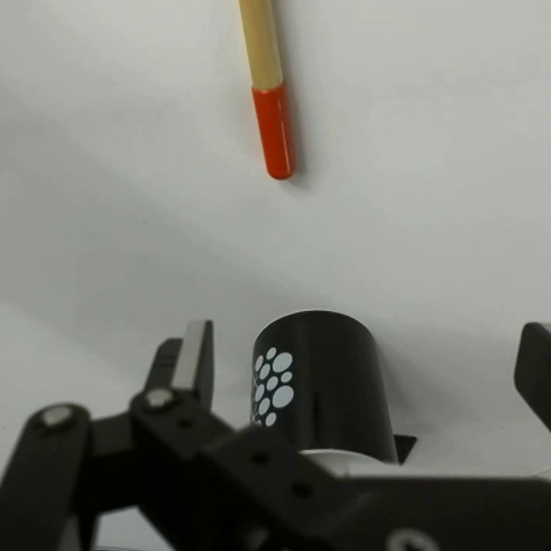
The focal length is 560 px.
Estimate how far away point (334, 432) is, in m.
0.285
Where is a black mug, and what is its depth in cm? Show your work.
Position in the image: (318, 392)
Endpoints: (252, 386), (383, 386)
Size in pixels = 383 − 252 = 131 px
True size ≈ 7.6 cm
Distance = focal length × true size ÷ size in pixels = 560 × 7.6 ÷ 131 = 32.5 cm
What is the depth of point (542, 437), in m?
0.436
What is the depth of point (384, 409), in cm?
32.0
